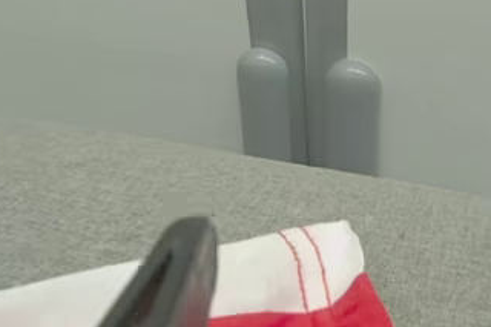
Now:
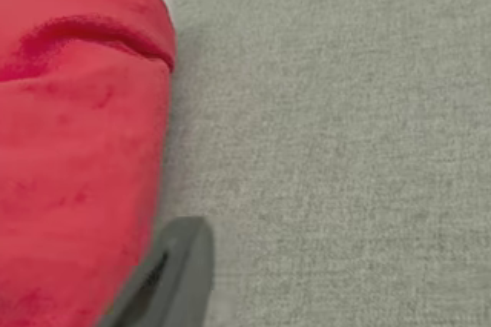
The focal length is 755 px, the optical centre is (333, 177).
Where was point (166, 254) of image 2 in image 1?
on the gripper
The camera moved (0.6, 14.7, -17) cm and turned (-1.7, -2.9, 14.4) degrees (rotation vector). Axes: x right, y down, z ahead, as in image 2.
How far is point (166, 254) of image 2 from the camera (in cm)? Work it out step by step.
Same point in image 1: it moves with the camera, so can't triangulate
Depth ≈ 9.8 cm
